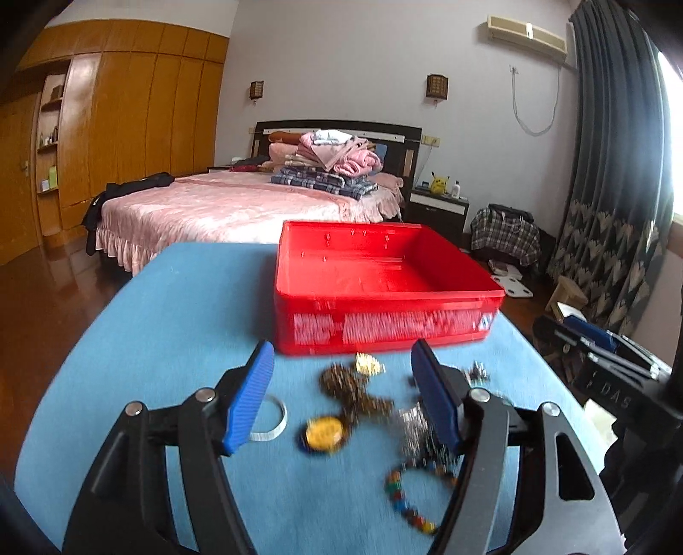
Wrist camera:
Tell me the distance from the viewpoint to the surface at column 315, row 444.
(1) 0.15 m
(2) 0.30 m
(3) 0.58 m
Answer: (1) 0.15 m
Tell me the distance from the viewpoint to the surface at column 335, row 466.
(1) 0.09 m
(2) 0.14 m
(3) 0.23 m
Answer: (2) 0.14 m
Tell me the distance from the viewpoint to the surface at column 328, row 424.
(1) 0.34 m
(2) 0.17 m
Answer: (2) 0.17 m
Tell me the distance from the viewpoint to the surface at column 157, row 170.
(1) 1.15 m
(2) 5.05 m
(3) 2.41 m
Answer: (3) 2.41 m
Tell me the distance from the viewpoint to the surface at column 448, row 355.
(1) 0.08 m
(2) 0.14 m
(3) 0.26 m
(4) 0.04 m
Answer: (3) 0.26 m
